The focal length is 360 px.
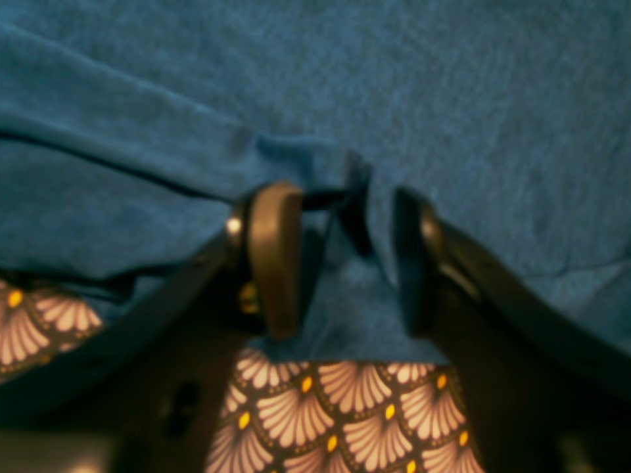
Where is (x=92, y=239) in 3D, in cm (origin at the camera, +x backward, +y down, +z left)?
(-12.9, 0.1, 7.5)

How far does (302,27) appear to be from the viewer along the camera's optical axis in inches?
6.09

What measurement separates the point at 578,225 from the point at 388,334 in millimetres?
106

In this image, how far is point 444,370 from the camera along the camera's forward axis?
15.9 centimetres

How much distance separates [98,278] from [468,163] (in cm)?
15.5

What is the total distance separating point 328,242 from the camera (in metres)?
0.150

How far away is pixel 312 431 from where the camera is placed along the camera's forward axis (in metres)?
0.153

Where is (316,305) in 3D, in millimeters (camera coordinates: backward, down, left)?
(-147, 28, -1)

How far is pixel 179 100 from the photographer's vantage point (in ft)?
0.475

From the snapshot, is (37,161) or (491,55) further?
(491,55)

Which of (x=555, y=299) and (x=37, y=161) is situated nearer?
(x=37, y=161)

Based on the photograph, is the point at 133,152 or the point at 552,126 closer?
the point at 133,152

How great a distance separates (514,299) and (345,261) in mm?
85

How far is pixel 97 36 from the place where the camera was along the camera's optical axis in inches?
5.71

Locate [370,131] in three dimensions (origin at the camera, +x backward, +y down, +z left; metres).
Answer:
(-0.157, -0.046, -0.025)

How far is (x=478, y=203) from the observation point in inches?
6.21

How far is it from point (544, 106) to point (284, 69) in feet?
0.401

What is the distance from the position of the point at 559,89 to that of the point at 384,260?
0.396ft

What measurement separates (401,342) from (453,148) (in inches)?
3.53

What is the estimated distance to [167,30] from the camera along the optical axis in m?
0.148

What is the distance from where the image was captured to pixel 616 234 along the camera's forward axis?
0.536 feet
